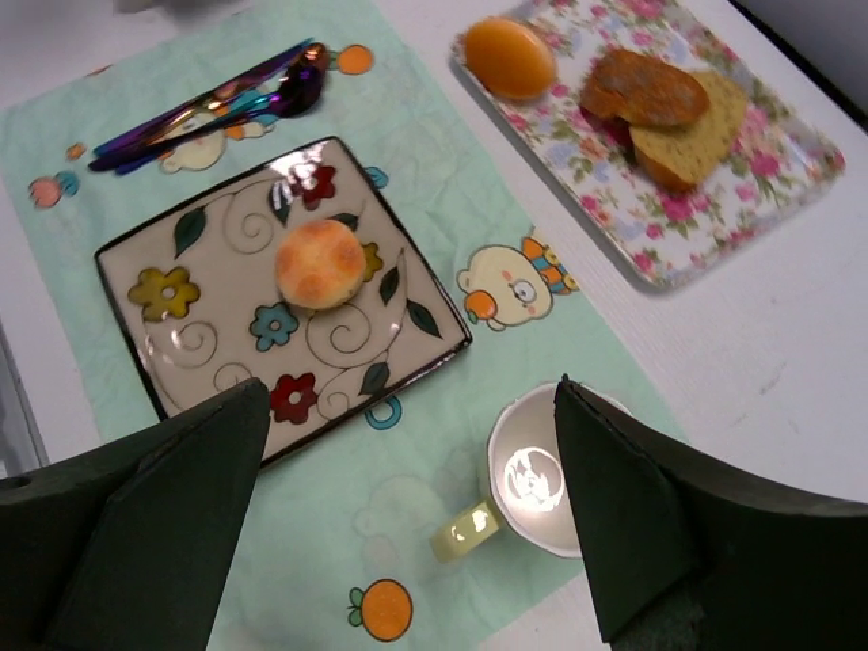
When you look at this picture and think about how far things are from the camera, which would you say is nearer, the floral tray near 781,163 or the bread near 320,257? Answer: the bread
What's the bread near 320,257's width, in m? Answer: 0.062 m
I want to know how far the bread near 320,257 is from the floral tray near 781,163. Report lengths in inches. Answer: 15.4 in
